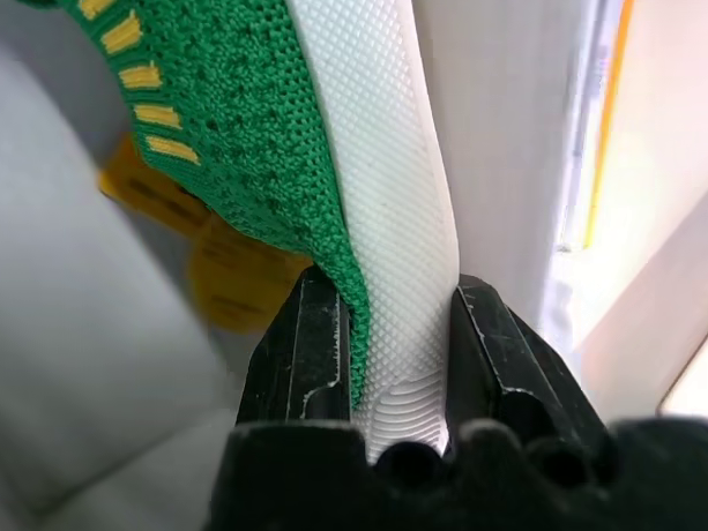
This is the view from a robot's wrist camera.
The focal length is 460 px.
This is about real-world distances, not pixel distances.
- Kindly provide the distance between the point at (392, 89) and the point at (274, 19).
- Approximately 2.0 cm.
- the depth at the point at (417, 266)?
- Approximately 7.8 cm.
- distance camera the point at (466, 460)
- Approximately 5.7 cm.
- Work out how far the point at (392, 89) is from the camera's viewpoint.
- Approximately 7.2 cm.
